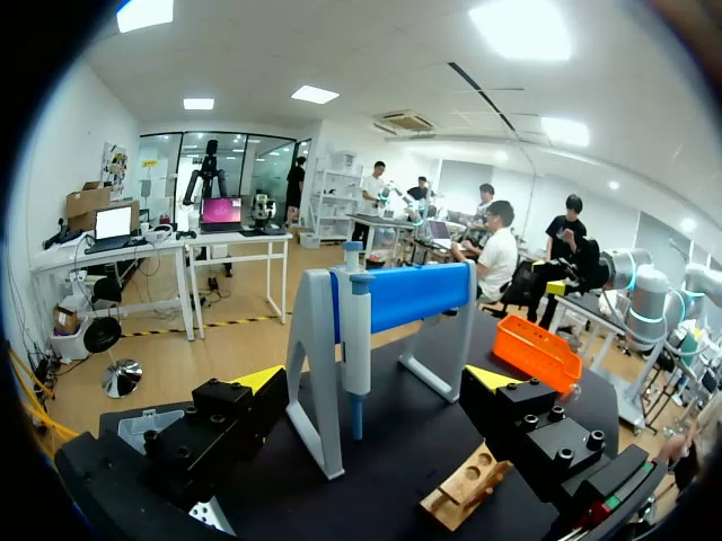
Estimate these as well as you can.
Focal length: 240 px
[request] Along the optical axis, what's the offset from point column 203, row 330 to point column 386, row 107?
[reply] 1.53 m
[request] Report the depth value at the pipette seen at column 355, row 339.
[reply] 0.21 m
[request] Tell me the distance from the viewpoint to the white-legged stand seen at column 411, row 295.
[reply] 0.29 m
